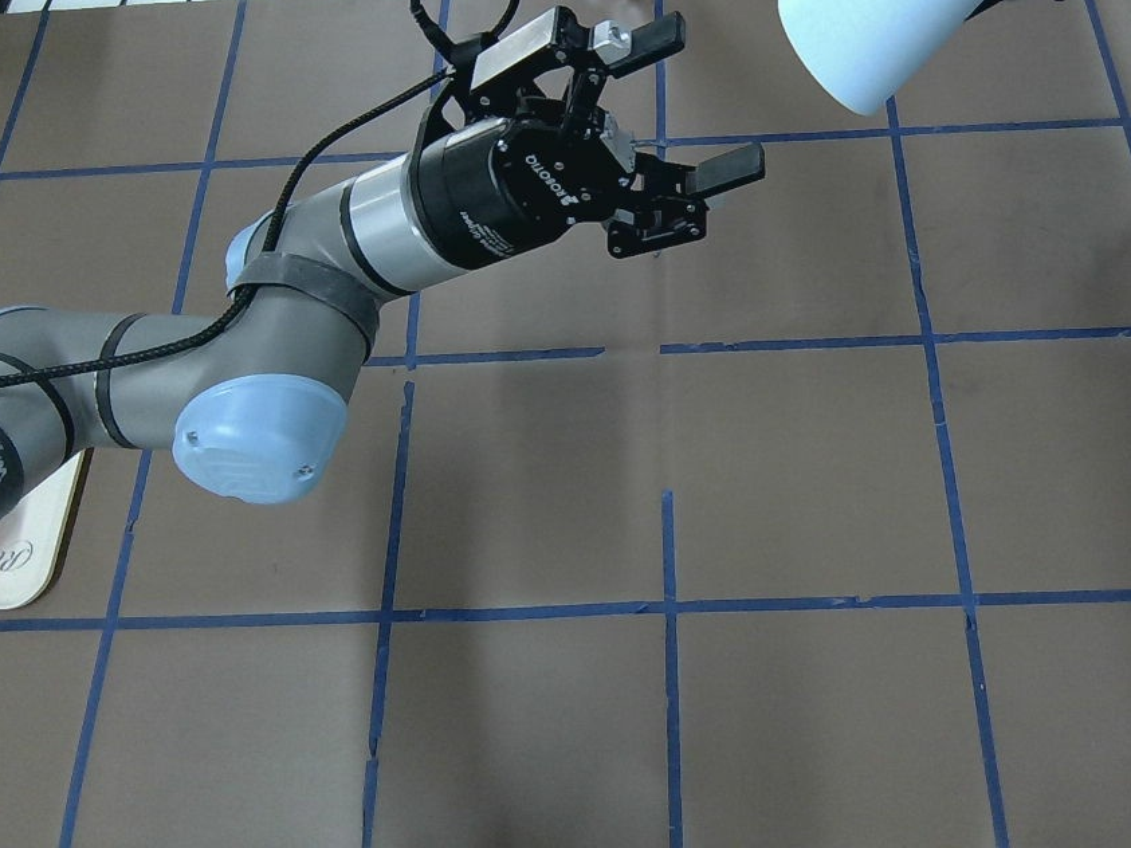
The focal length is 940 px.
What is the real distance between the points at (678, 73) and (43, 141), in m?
0.705
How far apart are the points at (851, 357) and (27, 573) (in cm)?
76.2
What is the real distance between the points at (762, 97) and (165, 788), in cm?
84.1
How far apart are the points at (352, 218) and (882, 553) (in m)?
0.515
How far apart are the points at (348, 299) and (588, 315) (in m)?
0.394
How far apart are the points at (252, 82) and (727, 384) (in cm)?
63.8
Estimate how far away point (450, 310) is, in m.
0.912
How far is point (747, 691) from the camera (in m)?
0.753
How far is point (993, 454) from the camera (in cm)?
82.8
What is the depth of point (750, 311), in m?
0.897
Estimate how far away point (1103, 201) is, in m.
0.924
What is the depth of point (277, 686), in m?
0.775
